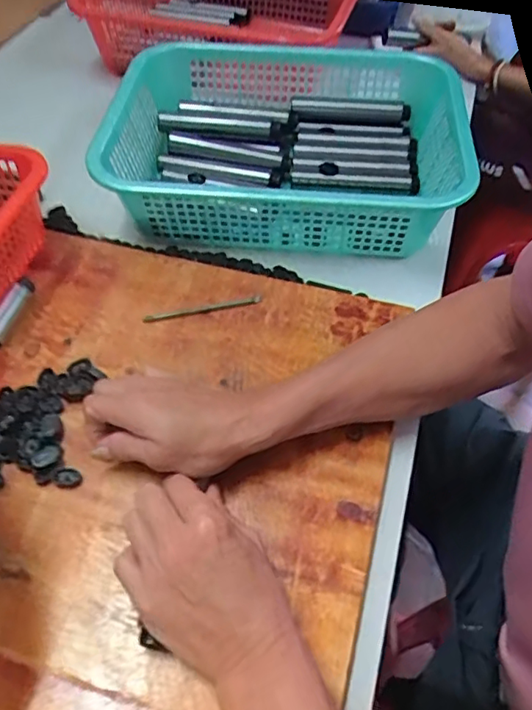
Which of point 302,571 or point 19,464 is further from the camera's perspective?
point 19,464

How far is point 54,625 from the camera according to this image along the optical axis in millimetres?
394

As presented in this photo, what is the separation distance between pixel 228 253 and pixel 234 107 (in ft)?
0.783

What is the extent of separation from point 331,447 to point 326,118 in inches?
18.43

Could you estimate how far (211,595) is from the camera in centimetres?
34.5

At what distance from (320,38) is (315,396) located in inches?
21.57

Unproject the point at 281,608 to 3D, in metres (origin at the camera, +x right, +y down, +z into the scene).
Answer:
(0.010, 0.155, 0.350)

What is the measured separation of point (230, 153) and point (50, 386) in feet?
1.215

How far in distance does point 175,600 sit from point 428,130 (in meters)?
0.594

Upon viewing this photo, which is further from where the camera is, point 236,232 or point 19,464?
point 236,232

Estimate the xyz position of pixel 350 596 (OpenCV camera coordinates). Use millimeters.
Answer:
(60, 171, 403)

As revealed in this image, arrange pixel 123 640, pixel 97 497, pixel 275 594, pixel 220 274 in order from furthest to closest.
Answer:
pixel 220 274
pixel 97 497
pixel 123 640
pixel 275 594

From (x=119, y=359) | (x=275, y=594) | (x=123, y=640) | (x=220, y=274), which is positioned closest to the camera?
(x=275, y=594)

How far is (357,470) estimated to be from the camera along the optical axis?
1.513ft

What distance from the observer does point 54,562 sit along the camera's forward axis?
0.417m

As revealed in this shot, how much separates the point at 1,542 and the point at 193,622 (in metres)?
0.173

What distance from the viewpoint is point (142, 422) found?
0.417 metres

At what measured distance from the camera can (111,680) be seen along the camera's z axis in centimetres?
37.4

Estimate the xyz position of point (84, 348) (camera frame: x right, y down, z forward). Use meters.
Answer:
(-0.171, -0.006, 0.535)

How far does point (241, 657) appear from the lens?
1.104 feet

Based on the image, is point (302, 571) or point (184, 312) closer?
point (302, 571)

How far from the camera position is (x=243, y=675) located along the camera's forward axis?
33.1cm

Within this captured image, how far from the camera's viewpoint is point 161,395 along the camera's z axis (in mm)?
431
